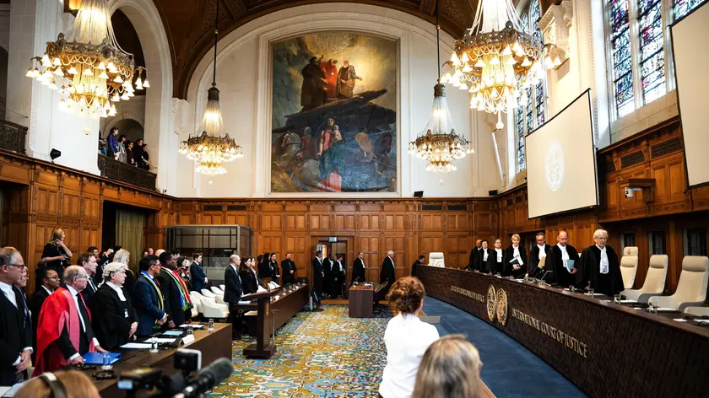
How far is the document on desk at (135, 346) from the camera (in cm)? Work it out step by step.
Opposite edges: (120, 345), (151, 346)
Real span: about 27.9 cm
Apparent span = sqrt((151 - 120)^2 + (346 - 345)^2) = 31 px
Focal length: about 500 px
Distance = focal length * real span / apparent span = 500 * 27.9 / 31 = 450.0 cm
